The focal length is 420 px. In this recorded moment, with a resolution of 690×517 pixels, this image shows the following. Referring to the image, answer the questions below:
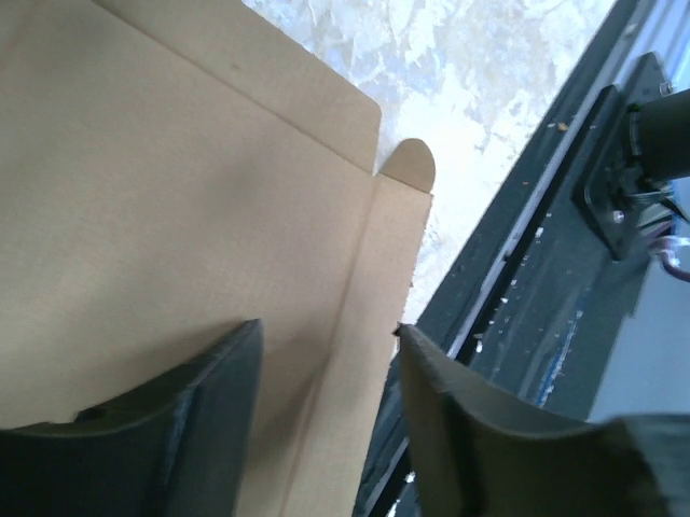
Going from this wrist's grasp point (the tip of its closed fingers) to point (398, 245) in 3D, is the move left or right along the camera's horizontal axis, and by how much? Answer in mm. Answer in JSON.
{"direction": "right", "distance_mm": 30}

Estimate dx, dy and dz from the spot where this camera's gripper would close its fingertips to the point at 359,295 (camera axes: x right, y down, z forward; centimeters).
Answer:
(1.2, -1.0, 3.6)

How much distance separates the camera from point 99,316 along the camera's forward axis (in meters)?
0.128

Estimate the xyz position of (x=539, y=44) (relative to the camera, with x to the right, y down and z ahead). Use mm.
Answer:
(128, -148, 284)

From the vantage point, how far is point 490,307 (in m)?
0.236

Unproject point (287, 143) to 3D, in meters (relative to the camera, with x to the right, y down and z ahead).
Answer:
(-0.026, -0.048, 0.169)

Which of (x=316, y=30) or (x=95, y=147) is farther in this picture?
(x=316, y=30)

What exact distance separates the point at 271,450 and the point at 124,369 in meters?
0.061

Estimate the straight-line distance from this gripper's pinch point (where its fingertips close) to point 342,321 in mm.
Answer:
31

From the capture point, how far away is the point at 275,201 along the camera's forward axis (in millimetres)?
164

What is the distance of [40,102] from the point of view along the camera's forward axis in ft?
0.402

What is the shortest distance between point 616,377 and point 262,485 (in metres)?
0.263

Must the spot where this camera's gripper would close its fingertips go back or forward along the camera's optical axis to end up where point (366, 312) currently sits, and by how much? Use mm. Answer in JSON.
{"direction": "forward", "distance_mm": 38}

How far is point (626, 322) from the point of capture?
311 millimetres

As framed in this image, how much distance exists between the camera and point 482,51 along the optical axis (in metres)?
0.246

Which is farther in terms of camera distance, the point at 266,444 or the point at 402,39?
the point at 402,39

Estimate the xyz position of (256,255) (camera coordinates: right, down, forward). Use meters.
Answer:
(-0.036, -0.002, 0.158)

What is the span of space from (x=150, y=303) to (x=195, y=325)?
17 mm

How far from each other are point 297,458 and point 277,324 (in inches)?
2.08

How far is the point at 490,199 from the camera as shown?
241 mm

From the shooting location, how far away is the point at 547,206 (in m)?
0.273

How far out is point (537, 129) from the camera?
27.7 cm

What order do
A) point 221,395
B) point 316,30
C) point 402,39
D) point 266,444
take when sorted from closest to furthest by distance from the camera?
1. point 221,395
2. point 266,444
3. point 316,30
4. point 402,39

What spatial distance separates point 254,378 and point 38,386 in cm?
6.1

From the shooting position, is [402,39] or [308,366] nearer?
[308,366]

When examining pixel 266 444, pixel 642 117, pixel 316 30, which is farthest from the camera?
pixel 642 117

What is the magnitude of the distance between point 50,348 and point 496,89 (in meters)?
0.254
